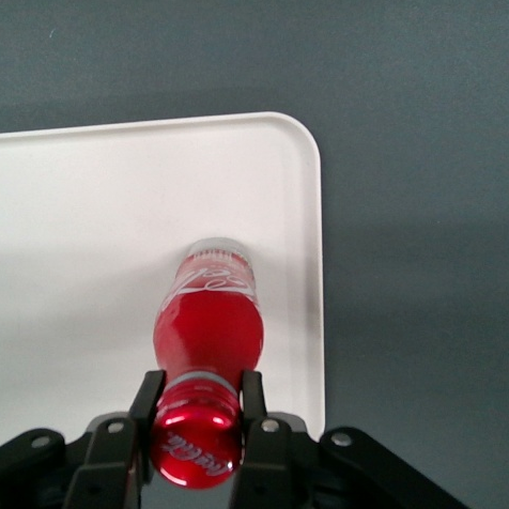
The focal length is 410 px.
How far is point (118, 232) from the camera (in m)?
0.29
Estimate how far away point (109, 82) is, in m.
0.27
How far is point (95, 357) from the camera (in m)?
0.32
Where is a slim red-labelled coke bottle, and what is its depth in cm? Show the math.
Position in the image: (206, 317)
Opposite edges: (162, 367), (253, 367)
Span in pixels = 253 - 162 = 91 px
True span ~ 3.5 cm
Depth = focal length * true span / span in pixels = 410 * 3.5 / 91 = 15.8 cm
